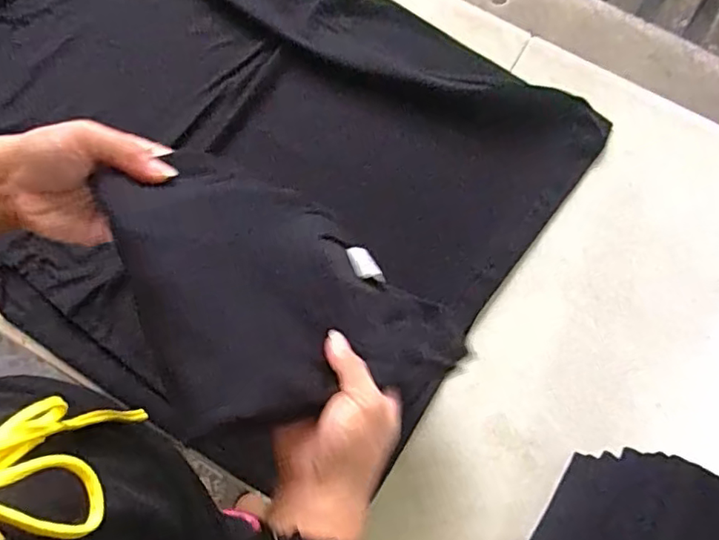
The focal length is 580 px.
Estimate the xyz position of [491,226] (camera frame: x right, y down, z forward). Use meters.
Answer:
(0.137, -0.044, 0.628)

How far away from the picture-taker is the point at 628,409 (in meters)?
0.59

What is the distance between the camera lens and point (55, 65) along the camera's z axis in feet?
2.24

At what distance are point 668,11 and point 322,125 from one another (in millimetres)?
1577

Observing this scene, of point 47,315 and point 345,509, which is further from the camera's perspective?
point 47,315

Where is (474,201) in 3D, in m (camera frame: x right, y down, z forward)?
(0.119, -0.070, 0.626)

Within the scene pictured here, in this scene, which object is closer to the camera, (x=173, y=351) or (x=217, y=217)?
(x=173, y=351)

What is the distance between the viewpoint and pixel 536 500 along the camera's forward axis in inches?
21.65

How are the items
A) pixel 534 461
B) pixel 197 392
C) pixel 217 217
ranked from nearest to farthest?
pixel 197 392
pixel 217 217
pixel 534 461

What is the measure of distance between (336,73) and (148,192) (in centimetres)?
34.8

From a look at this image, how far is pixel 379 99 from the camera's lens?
0.66 metres

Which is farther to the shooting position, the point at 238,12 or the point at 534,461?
the point at 238,12

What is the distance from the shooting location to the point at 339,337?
0.41 metres

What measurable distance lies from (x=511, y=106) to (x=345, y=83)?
0.596 ft

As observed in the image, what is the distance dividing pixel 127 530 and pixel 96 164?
9.17 inches

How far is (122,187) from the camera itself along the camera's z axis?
0.37 m

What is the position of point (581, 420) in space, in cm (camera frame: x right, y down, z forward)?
(22.0, 15.0, 58.4)

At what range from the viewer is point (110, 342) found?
0.56 meters

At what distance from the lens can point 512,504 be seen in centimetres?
54.8

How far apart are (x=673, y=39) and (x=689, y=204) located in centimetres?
129.0

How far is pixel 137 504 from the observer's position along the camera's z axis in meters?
0.34

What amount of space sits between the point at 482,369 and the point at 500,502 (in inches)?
5.08

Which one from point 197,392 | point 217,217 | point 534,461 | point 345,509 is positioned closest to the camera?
point 197,392
